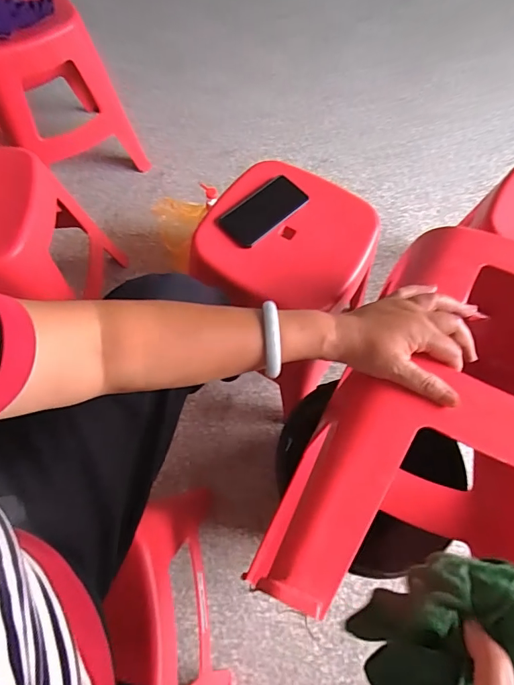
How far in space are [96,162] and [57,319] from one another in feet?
4.156

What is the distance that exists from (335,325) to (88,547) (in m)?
0.321

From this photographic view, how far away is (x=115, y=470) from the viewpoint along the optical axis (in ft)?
1.472

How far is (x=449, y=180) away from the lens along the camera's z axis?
1.332 metres

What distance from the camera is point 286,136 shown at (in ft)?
4.676

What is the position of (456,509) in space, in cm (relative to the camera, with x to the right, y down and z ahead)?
(30.3, 24.5, 67.2)

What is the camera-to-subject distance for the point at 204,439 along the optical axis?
1057mm

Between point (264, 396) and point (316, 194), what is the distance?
1.751 feet

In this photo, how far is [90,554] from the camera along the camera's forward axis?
0.434 meters

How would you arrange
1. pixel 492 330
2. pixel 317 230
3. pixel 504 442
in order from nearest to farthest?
pixel 504 442 < pixel 492 330 < pixel 317 230

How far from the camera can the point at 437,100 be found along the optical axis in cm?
145.3

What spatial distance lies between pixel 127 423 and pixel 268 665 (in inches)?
28.53

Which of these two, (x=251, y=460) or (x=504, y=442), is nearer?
(x=504, y=442)

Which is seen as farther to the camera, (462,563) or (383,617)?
(383,617)

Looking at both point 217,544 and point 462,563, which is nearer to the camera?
point 462,563

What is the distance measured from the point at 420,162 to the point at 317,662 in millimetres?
1393

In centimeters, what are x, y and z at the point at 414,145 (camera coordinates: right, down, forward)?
(54.3, -68.9, 139.7)

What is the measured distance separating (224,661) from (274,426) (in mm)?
462

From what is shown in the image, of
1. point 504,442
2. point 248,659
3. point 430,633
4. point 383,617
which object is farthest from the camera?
point 248,659

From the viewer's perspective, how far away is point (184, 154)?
55.58 inches

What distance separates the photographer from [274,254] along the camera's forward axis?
717 mm

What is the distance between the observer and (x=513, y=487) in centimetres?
64.8

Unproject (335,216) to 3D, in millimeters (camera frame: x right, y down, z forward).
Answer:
(139, -229, 728)
